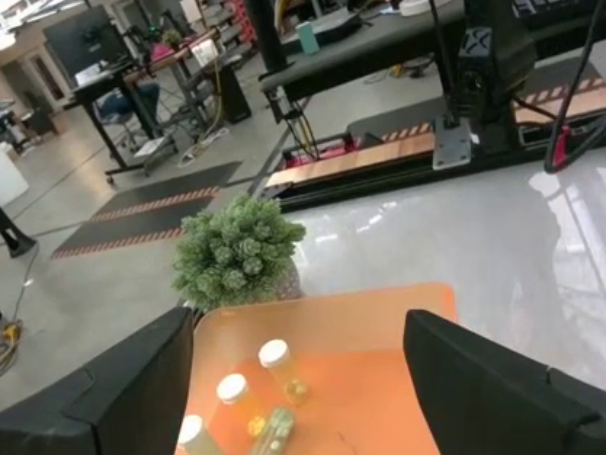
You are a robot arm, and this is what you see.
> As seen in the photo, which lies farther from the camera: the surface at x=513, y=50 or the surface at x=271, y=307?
The surface at x=513, y=50
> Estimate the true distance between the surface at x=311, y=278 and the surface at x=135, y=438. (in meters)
Around 0.529 meters
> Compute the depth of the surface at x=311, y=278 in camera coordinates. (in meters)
Around 0.594 meters
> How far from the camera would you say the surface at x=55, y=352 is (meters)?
Around 2.341 meters
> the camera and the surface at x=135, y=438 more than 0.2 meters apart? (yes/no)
No
